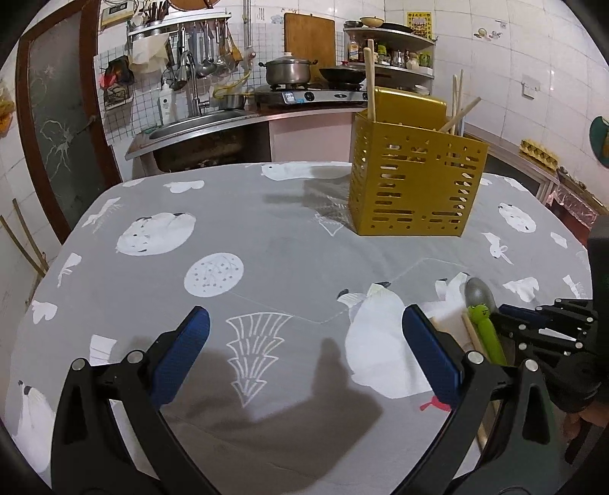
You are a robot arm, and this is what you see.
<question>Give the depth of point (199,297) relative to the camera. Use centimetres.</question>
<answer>19.6 centimetres</answer>
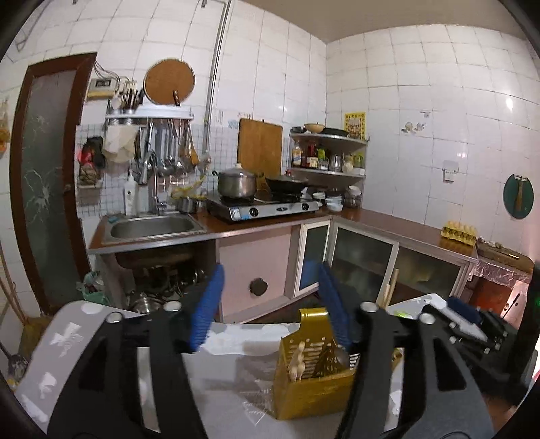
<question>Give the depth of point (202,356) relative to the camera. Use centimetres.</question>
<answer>30.0 centimetres</answer>
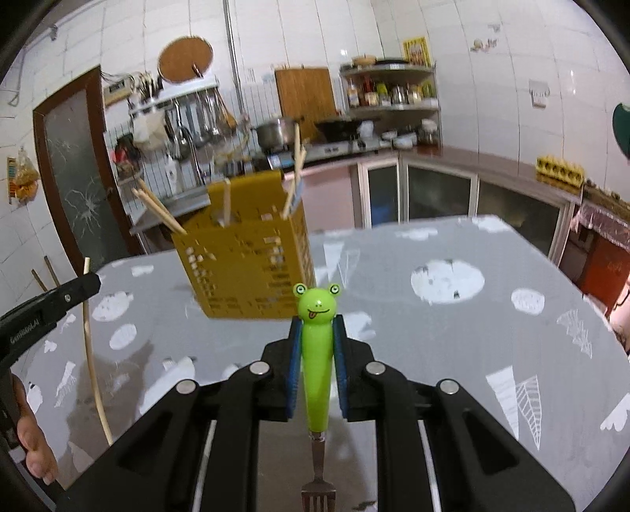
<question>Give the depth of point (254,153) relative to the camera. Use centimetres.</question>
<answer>148.9 centimetres</answer>
